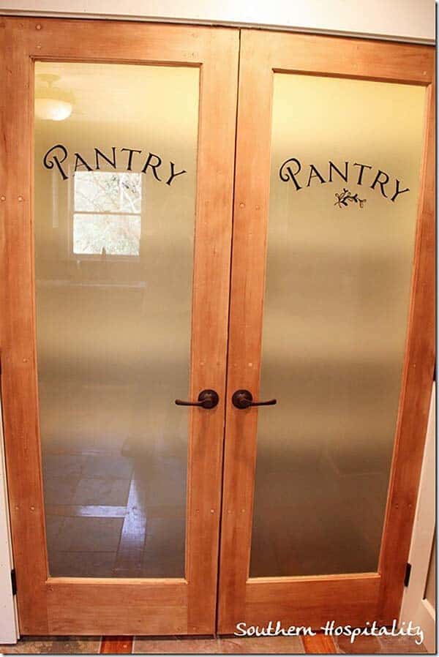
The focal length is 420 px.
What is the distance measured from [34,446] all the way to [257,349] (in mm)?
856

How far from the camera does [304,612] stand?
5.41 ft

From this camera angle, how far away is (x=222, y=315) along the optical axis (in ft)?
4.69

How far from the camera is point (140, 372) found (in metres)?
1.49

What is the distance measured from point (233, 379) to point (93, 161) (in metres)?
0.86

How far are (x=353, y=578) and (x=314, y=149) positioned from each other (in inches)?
63.3

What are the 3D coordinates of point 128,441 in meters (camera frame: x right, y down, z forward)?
(-0.33, 0.41, 1.53)

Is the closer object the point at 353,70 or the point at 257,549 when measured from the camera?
the point at 353,70

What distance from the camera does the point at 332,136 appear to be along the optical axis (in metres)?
1.41

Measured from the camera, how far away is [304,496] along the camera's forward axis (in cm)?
162

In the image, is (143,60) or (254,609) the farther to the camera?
(254,609)

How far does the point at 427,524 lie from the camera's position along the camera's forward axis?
5.30 ft

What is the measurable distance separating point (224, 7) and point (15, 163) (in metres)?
0.80

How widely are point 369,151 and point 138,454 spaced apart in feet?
4.35

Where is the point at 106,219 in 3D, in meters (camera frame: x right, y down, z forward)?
(-0.37, -0.36, 1.40)

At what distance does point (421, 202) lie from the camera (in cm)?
145

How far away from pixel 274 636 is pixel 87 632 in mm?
717

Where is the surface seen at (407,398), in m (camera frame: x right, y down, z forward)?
(0.69, 0.26, 1.57)

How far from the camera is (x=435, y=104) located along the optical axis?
1.40m

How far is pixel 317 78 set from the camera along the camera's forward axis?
137cm

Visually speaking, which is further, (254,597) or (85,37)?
(254,597)
